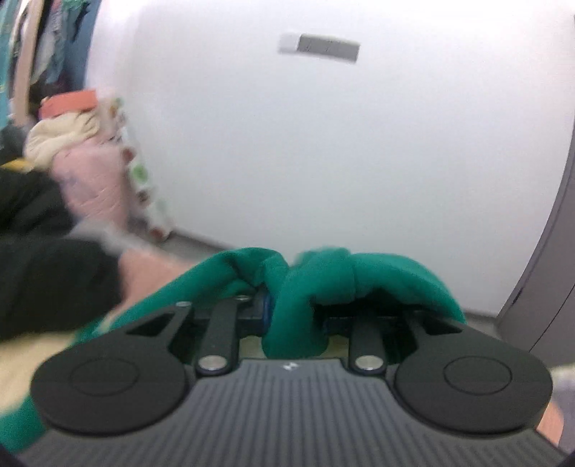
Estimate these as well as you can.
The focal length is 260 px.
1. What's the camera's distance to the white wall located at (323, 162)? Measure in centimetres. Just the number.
112.3
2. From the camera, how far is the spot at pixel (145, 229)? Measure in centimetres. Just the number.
135.9
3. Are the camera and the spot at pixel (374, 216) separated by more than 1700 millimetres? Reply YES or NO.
NO
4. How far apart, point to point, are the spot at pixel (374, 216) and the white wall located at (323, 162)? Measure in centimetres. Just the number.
33.3
